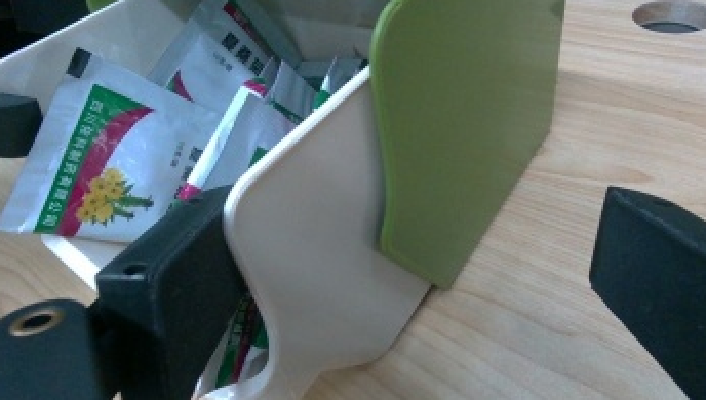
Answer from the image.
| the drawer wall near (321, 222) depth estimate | 3.7 inches |
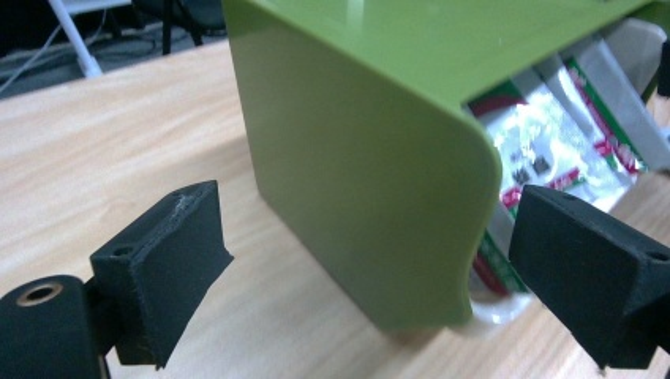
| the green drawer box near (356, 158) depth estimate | 4.6 inches |
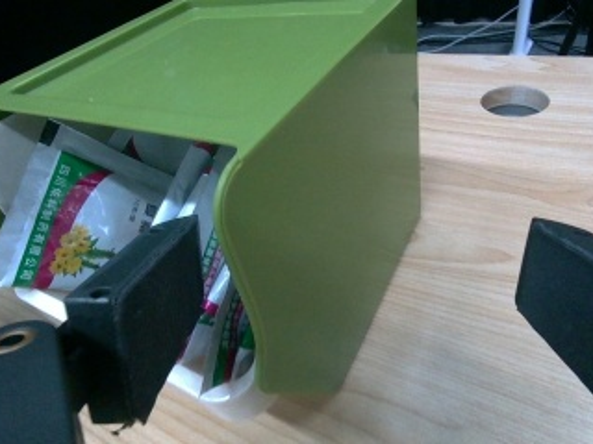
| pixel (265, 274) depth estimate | 4.1 inches |
